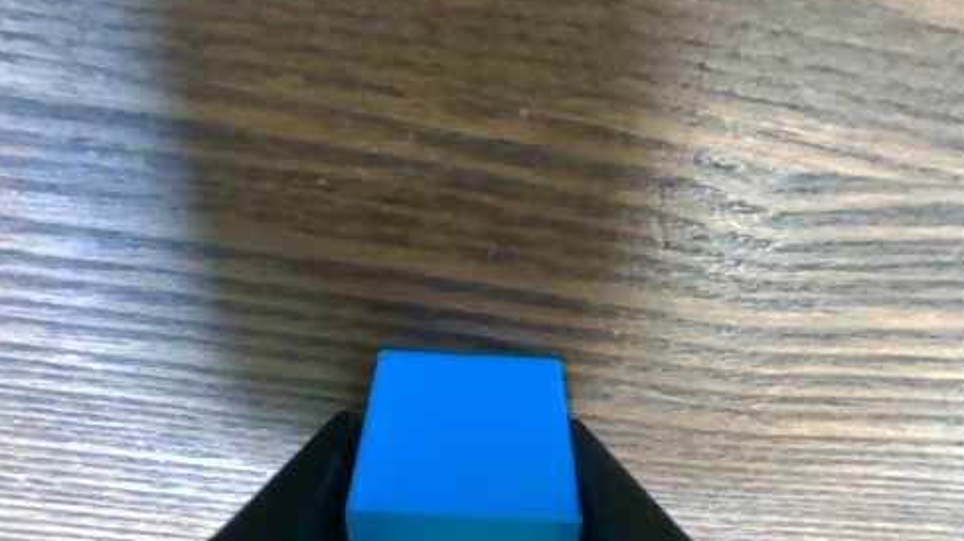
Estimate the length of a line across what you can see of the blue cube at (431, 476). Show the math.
Physical size: about 2.5 cm
Edge pixels: (354, 476), (573, 476)
Size in the image = 573 - 354 = 219 px
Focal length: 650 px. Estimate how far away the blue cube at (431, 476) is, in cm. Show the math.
Distance = focal length * physical size / size in the image = 650 * 2.5 / 219 = 7.4 cm
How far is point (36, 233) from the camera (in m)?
0.084
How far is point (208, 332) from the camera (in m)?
0.091
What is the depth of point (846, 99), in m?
0.072
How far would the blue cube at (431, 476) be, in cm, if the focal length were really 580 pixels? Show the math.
Distance = focal length * physical size / size in the image = 580 * 2.5 / 219 = 6.6 cm
